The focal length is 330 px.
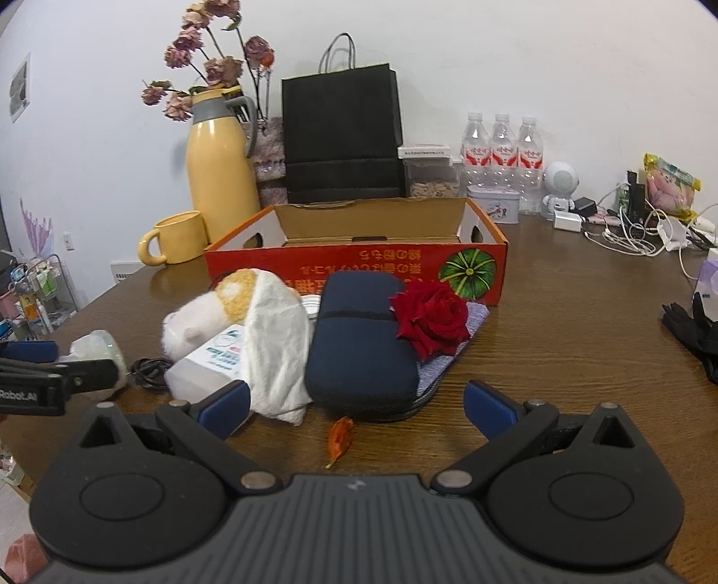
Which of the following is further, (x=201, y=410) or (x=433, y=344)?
(x=433, y=344)

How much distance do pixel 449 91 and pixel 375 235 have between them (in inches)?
14.51

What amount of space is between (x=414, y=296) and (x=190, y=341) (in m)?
0.18

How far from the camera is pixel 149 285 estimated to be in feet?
1.53

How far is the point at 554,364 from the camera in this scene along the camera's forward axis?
0.809 ft

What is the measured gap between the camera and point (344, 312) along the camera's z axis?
0.24 m

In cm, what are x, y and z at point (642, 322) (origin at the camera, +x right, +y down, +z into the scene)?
(32.4, 2.4, 27.9)

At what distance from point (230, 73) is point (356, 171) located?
1.117ft

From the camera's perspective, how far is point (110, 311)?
40.1 centimetres

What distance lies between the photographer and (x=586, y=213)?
1.811ft

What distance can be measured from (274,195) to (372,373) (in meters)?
0.61

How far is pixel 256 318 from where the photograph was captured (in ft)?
0.70

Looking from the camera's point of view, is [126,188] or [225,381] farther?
[126,188]

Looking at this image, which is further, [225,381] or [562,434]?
[225,381]

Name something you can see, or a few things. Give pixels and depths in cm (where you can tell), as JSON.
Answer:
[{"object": "orange dried petal", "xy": [339, 435], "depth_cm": 19.8}, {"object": "red rose", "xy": [430, 319], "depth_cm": 21.9}, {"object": "open red cardboard box", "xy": [354, 265]}, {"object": "navy zip case", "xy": [359, 346], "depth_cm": 21.8}]

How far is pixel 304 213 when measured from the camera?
522mm

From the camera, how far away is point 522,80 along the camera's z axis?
51.8cm

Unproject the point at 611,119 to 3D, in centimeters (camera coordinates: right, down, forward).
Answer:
(55.7, -40.2, 49.6)
